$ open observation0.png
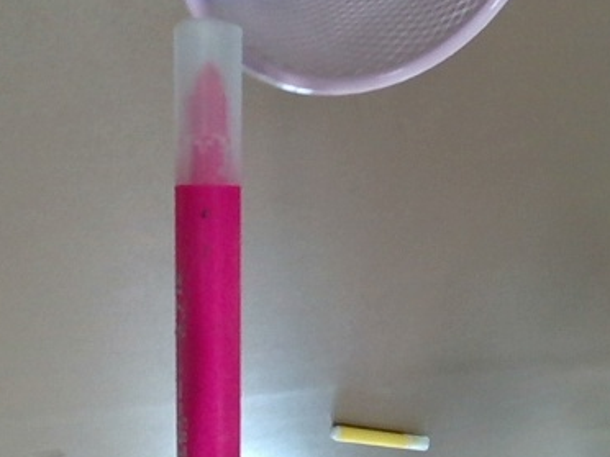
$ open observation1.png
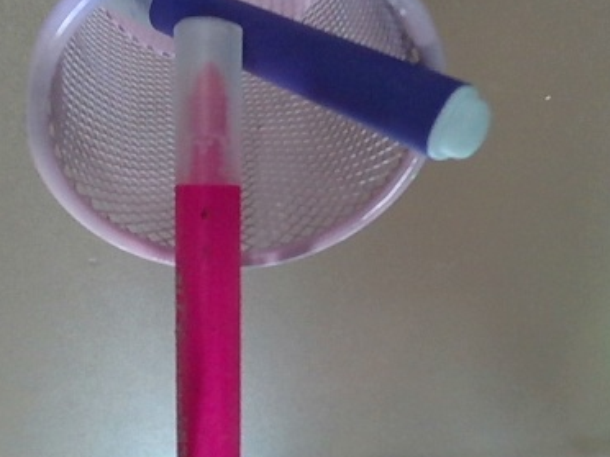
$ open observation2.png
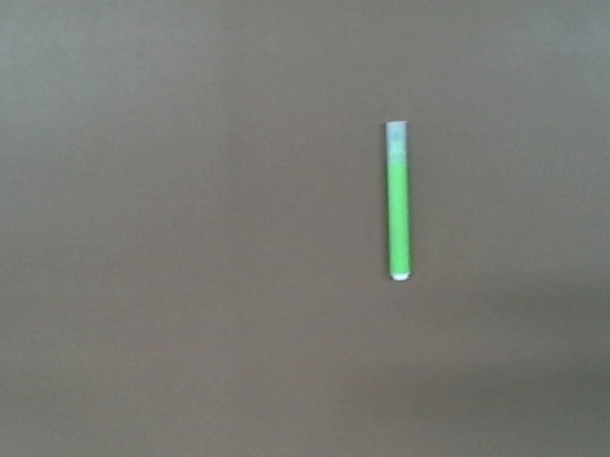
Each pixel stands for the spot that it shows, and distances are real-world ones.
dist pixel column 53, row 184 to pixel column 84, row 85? About 8.9 centimetres, straight-line.
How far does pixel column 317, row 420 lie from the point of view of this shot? About 57.6 centimetres.
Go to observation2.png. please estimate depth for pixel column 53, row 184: Roughly 54.4 centimetres from the viewpoint.
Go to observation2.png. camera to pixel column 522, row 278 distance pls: Around 55.8 centimetres.
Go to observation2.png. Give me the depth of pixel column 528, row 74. 53.4 centimetres from the camera.
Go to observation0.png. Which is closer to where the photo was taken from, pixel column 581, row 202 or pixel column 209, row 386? pixel column 209, row 386
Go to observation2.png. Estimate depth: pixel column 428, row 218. I'd say 55.0 centimetres.
